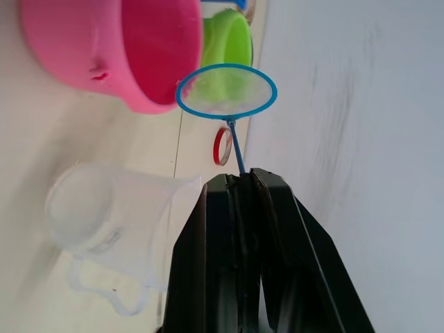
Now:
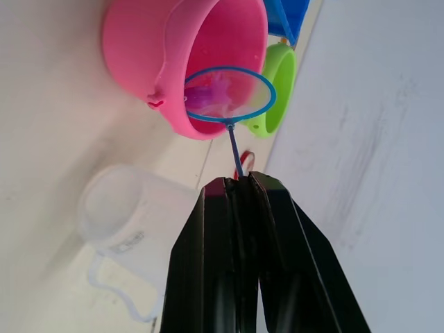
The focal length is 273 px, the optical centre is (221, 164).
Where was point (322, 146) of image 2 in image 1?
[298, 110]
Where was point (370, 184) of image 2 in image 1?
[350, 139]
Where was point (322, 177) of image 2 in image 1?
[303, 141]
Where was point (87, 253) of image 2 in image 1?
[66, 260]
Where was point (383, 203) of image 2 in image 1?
[365, 156]
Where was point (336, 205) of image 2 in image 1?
[320, 166]
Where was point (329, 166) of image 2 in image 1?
[308, 129]
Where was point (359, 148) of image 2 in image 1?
[334, 106]
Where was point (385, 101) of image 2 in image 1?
[353, 54]
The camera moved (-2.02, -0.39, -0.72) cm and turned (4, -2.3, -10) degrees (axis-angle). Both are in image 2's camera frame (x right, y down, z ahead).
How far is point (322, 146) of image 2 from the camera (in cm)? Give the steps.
In image 1: (298, 110)
Lens distortion: small
With the camera's turn undone = (298, 110) rotated by (-4, 2.3, 10) degrees = (316, 144)
Shift in x = 316 - 322 = -6 px, too small to triangulate
Depth ≈ 75.4 cm
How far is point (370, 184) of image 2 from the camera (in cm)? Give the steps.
In image 1: (350, 139)
Lens distortion: small
With the camera's turn undone = (350, 139) rotated by (-4, 2.3, 10) degrees = (364, 182)
Shift in x = 364 - 370 = -6 px, too small to triangulate
Depth ≈ 70.6 cm
